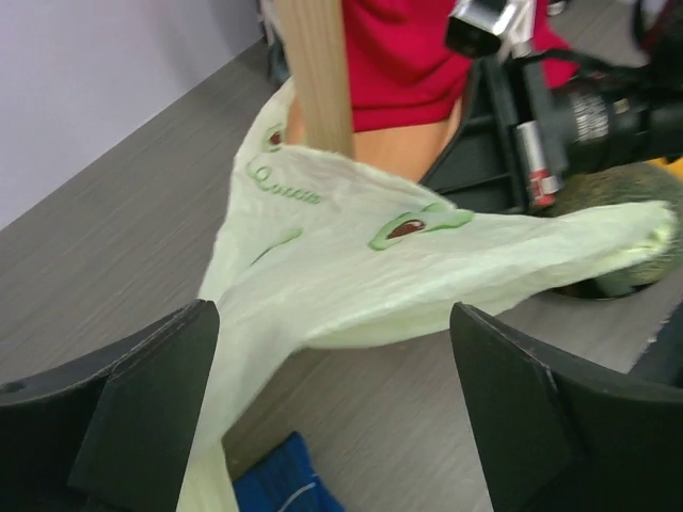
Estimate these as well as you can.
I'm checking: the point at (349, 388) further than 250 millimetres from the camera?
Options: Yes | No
Yes
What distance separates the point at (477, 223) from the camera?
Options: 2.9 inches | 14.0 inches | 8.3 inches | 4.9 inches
8.3 inches
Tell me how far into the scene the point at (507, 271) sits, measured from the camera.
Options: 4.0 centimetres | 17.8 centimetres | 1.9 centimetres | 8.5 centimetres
17.8 centimetres
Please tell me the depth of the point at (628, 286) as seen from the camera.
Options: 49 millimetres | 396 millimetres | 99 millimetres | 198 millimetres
396 millimetres
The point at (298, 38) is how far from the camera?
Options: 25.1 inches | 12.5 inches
12.5 inches
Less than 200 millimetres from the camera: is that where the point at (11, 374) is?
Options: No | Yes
No
